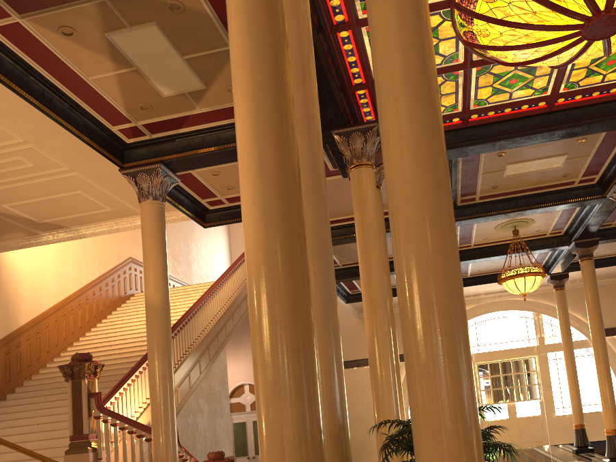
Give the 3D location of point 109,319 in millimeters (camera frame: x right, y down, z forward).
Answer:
(-5325, 2419, 16228)

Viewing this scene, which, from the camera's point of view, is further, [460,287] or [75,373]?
[75,373]

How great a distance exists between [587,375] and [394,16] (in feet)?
73.9

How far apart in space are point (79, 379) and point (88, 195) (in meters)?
3.74

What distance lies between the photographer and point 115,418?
27.5 feet

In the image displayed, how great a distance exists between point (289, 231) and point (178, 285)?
18.7 meters

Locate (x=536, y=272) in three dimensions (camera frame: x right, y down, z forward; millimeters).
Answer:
(5398, 945, 13703)

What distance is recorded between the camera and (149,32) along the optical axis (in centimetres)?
690

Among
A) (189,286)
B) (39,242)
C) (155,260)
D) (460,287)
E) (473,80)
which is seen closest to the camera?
(460,287)

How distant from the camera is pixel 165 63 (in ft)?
24.3

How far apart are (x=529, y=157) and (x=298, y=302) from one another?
880 cm

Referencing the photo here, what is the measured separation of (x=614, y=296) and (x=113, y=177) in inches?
795

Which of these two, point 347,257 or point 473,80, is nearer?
point 473,80

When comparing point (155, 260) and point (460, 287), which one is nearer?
point (460, 287)

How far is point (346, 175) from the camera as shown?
1011 centimetres

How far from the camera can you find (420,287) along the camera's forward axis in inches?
117

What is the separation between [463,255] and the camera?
16405 millimetres

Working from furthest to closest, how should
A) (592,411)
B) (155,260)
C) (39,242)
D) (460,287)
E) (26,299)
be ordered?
1. (592,411)
2. (26,299)
3. (39,242)
4. (155,260)
5. (460,287)

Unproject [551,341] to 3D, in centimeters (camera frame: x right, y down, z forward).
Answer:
(983, 434, 2283)

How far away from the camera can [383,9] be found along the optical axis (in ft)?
11.4

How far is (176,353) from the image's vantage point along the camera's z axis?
1168 cm

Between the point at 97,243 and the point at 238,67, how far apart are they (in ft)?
47.4

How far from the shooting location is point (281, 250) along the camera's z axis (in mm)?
3227
